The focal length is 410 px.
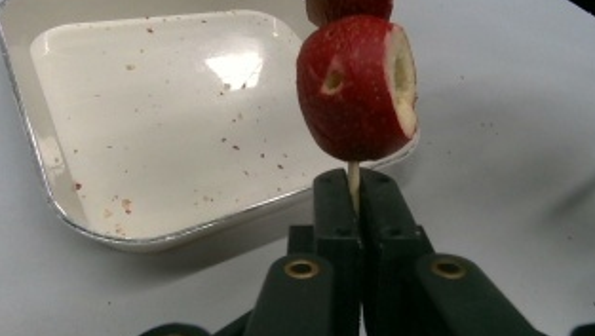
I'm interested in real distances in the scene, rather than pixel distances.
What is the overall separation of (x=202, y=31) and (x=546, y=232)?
19.9 cm

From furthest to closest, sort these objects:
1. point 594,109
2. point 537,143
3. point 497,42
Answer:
point 497,42 > point 594,109 > point 537,143

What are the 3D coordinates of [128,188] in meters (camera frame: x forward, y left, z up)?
(0.150, 0.061, -0.008)

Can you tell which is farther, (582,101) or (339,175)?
(582,101)

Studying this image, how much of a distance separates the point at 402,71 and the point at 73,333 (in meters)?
0.11

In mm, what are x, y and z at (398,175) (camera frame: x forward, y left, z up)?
(189, -46, -4)

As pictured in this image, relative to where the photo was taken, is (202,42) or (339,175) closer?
(339,175)

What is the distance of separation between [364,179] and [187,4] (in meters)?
0.18

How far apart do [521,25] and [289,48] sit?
225 millimetres

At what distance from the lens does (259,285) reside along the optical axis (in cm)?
13.9

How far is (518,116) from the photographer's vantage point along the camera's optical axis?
0.805 ft

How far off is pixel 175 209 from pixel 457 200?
0.12m

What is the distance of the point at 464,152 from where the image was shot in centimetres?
21.1

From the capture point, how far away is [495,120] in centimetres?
23.7

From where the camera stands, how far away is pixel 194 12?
0.23m

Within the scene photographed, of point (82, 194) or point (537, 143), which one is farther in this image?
point (537, 143)

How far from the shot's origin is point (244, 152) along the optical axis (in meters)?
0.17

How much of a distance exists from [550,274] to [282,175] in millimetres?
120

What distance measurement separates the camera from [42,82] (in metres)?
0.17

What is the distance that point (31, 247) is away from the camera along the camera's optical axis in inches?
5.16

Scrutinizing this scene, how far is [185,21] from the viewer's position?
0.23m

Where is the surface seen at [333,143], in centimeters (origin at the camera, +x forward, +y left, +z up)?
(8.3, -0.7, 0.5)

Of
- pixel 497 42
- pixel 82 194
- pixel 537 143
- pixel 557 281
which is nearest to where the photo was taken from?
pixel 82 194
